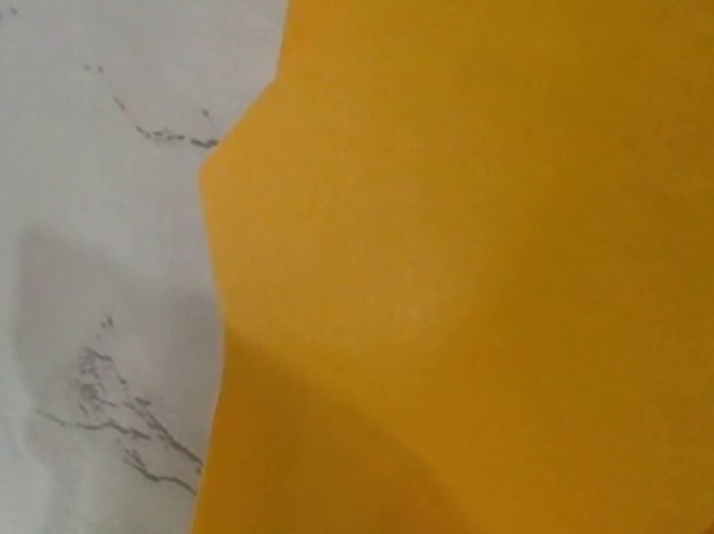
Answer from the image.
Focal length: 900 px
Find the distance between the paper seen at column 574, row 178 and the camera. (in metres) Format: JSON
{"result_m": 0.071}
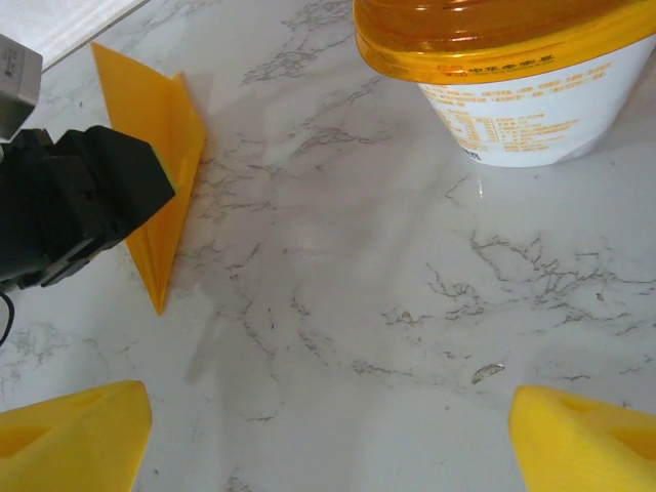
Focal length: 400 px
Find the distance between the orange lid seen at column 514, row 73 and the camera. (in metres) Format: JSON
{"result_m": 0.108}
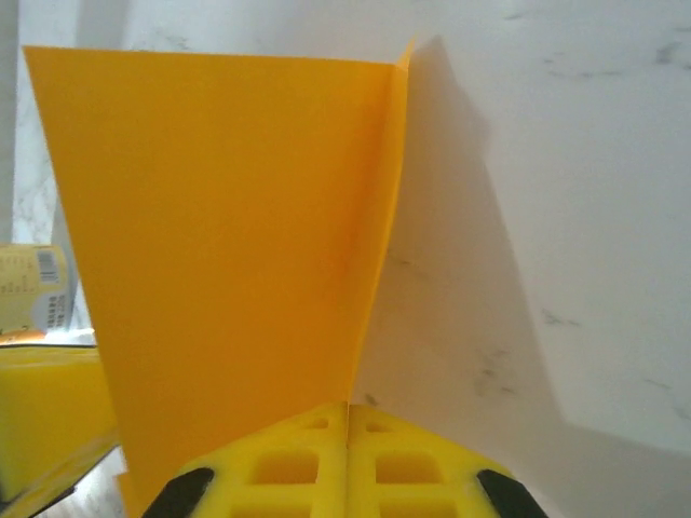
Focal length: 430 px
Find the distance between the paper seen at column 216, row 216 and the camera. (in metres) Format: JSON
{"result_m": 0.105}
